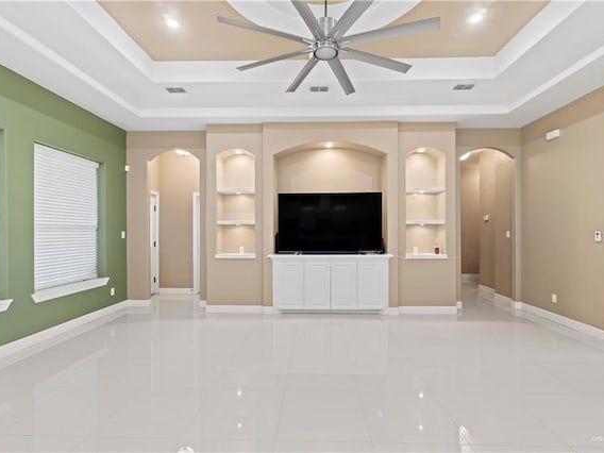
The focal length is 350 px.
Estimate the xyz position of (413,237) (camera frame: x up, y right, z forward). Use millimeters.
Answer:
(-193, 1918, 5923)

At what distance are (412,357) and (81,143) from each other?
513cm

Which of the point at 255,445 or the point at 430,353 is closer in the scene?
the point at 255,445

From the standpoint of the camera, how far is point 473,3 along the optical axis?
3.28 meters

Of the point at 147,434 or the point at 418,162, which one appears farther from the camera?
the point at 418,162

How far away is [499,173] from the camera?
6.42 m

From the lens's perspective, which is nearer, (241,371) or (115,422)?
(115,422)

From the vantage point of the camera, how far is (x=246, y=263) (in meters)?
5.66

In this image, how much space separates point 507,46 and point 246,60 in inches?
124

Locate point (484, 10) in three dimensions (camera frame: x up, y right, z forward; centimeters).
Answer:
(213, 180, 336)

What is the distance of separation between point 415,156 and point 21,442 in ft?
19.0

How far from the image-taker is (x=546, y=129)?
5060 mm

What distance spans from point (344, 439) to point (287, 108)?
14.4ft

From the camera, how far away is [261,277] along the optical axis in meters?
5.63

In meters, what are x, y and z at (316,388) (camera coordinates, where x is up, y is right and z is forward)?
(-1.32, 0.12, 2.83)

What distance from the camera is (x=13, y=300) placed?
3.82 m

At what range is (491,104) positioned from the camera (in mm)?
5063

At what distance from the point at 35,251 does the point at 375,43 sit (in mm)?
4686

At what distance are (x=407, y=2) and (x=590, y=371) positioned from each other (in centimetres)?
383

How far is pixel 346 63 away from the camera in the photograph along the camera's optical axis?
4.37 meters

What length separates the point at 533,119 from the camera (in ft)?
17.4

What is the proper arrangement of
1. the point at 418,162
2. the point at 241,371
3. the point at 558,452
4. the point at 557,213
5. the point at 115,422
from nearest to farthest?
the point at 558,452
the point at 115,422
the point at 241,371
the point at 557,213
the point at 418,162

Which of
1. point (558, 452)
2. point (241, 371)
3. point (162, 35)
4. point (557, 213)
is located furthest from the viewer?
point (557, 213)
